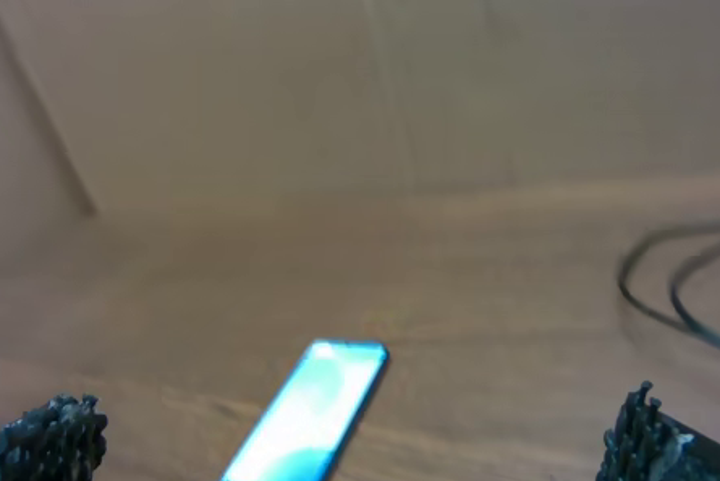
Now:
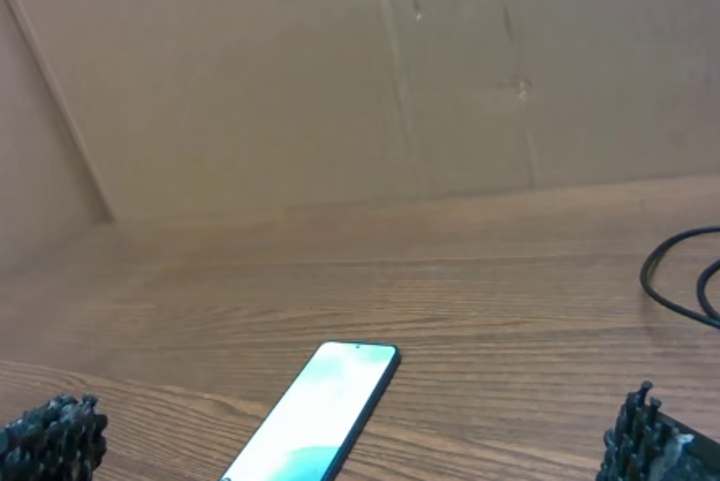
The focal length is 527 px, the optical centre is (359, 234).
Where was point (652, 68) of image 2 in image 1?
[631, 72]
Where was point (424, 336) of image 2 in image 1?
[411, 336]
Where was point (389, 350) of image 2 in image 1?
[377, 351]
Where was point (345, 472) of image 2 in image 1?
[340, 473]
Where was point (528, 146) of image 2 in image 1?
[511, 145]
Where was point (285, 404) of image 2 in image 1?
[279, 406]
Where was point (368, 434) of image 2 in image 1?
[360, 435]
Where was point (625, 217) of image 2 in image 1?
[604, 218]
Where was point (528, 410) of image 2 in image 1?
[512, 411]
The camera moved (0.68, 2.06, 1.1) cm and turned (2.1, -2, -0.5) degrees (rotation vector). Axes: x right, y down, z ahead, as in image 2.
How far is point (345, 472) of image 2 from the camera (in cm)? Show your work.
In image 1: (340, 473)
Lens distortion: small
Without the rotation = (340, 473) rotated by (-2.1, 2, 0.5) degrees = (356, 496)
Shift in y = 496 - 472 = 24 px
Pixels from centre = 496 - 234 = 262 px
Depth = (focal length × move down - pixels from centre × move ahead) / shift = (527 × 2.06 - 262 × 1.1) / 24 = (1085.62 - 288.2) / 24 = 797.42 / 24 = 33.2 cm
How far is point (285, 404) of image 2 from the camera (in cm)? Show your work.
In image 1: (279, 406)
Lens distortion: small
Without the rotation = (279, 406) rotated by (-2.1, 2, 0.5) degrees = (295, 426)
Shift in y = 426 - 404 = 22 px
Pixels from centre = 426 - 234 = 192 px
Depth = (focal length × move down - pixels from centre × move ahead) / shift = (527 × 2.06 - 192 × 1.1) / 22 = (1085.62 - 211.2) / 22 = 874.42 / 22 = 39.7 cm
